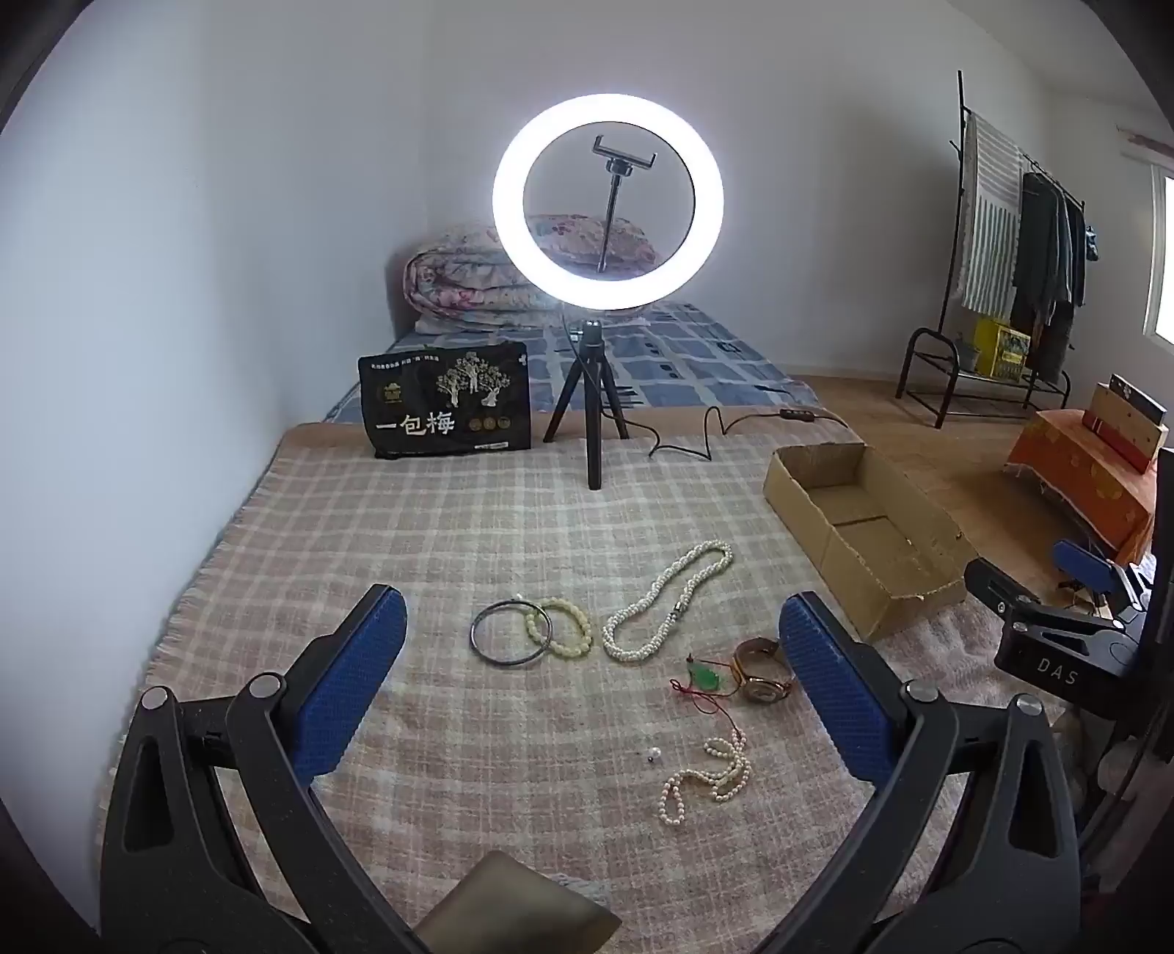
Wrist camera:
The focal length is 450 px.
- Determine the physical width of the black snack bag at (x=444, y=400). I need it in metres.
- About 0.147 metres across.
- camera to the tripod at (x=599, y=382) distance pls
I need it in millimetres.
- Its depth is about 559 millimetres.
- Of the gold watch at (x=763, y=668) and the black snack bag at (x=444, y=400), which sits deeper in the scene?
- The black snack bag is more distant.
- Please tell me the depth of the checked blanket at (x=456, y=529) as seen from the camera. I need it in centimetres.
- That's 47.9 centimetres.
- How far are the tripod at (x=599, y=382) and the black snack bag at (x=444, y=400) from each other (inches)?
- roughly 8.3 inches
